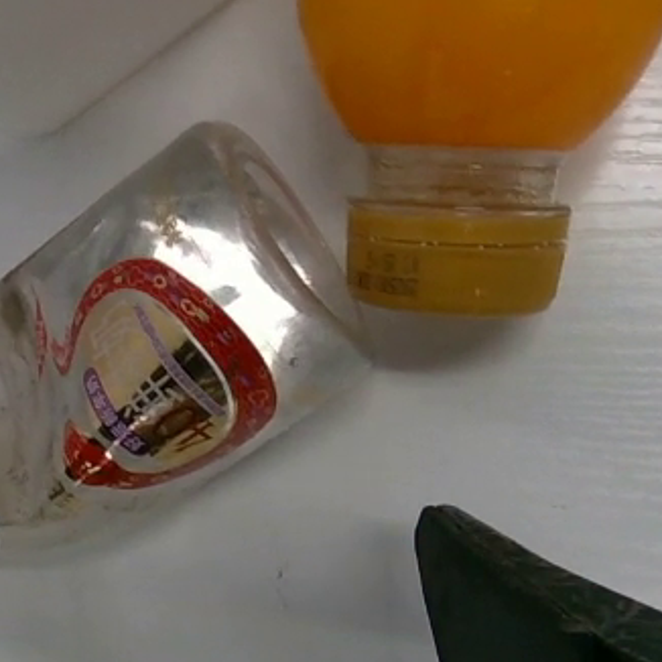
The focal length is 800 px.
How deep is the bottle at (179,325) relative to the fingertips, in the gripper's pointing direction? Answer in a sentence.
For the fingertips to be even with the bottle at (179,325), the arm must advance 1.7 centimeters.
